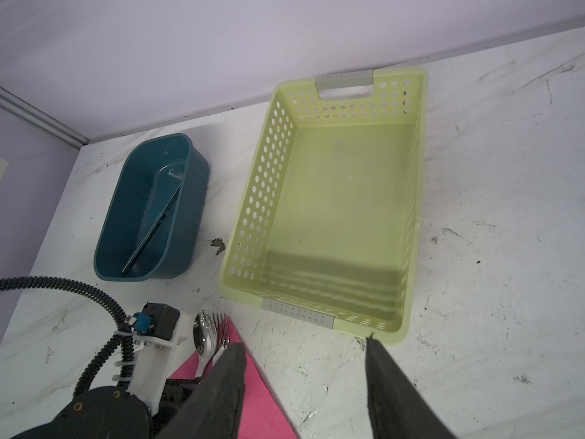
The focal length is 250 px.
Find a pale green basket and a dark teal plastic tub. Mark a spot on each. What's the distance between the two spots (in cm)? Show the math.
Pale green basket: pixel (321, 256), depth: about 34.4 cm
Dark teal plastic tub: pixel (165, 163), depth: about 51.8 cm
Offset in the image plane: about 34.9 cm
Depth offset = 51.8 - 34.4 = 17.4 cm
Total distance = sqrt(offset in the image plane^2 + depth offset^2) = sqrt(34.9^2 + 17.4^2) = 39.0 cm
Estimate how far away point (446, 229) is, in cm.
30.4
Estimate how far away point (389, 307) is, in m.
0.296
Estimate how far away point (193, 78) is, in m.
0.502
